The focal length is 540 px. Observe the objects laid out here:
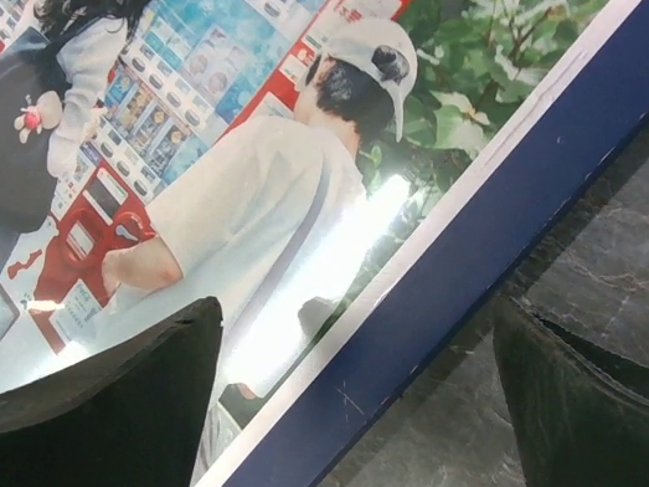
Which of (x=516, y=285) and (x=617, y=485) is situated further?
(x=516, y=285)

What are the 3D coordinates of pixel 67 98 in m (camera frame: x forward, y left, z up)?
(0.231, 0.107, 0.060)

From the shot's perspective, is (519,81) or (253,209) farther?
(253,209)

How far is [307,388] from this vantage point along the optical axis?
0.172 m

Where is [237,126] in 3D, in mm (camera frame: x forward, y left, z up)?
(193, 30, 42)

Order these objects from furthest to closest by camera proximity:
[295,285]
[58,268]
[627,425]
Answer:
[58,268] → [295,285] → [627,425]

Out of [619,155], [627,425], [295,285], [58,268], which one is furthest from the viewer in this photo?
[58,268]

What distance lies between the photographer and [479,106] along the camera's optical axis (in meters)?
0.156

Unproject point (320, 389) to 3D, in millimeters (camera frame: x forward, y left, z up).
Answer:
(169, 1, -46)

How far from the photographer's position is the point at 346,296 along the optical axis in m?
0.169

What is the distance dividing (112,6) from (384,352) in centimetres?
17.8

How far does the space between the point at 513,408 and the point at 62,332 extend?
0.583 ft

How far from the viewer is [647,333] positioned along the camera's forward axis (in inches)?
5.60

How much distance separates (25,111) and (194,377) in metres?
0.175

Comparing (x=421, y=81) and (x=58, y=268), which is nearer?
(x=421, y=81)

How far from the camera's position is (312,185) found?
0.584 ft

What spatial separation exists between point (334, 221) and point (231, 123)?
0.055 m

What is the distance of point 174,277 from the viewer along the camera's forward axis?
19.9 cm

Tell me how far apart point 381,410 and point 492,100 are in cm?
9.9

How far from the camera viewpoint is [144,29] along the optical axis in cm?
21.6

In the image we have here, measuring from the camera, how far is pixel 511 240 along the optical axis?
0.480 feet

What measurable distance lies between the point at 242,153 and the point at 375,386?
3.62 inches

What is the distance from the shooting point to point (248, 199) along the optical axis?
188mm
